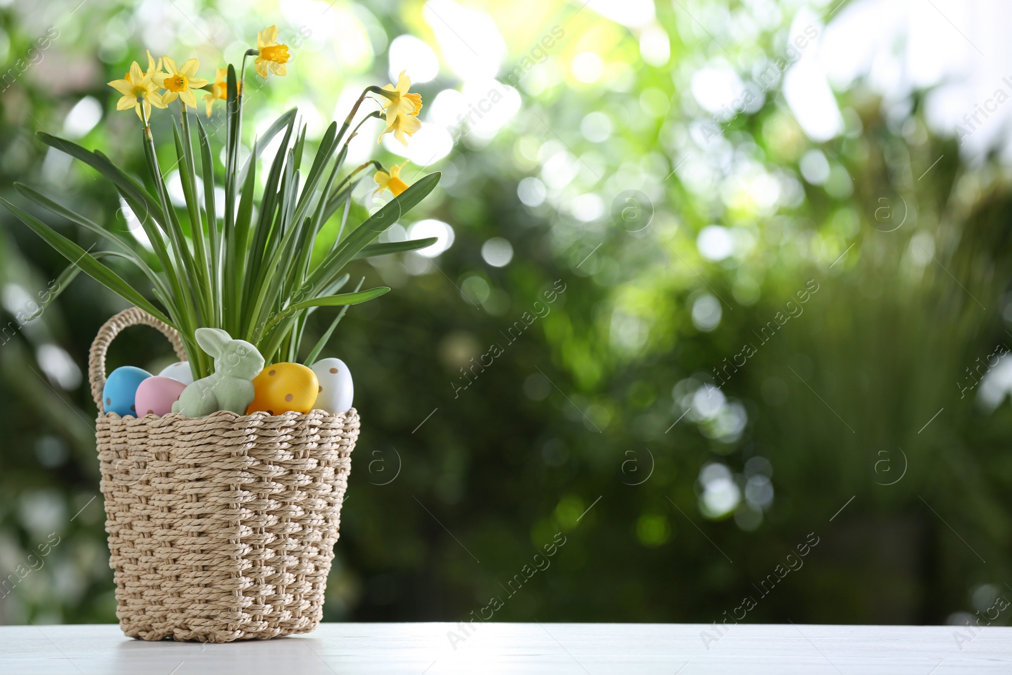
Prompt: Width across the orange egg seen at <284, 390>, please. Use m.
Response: It measures about 0.038 m.

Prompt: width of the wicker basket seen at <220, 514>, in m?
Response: roughly 0.225 m

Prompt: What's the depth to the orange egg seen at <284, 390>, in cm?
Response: I'd estimate 87.7 cm.

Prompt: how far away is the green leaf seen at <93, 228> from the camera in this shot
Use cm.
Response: Close to 92.1 cm.

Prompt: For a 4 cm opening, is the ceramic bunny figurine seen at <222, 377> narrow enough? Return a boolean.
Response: false

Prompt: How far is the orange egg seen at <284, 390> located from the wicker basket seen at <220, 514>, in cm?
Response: Around 10.7 cm.

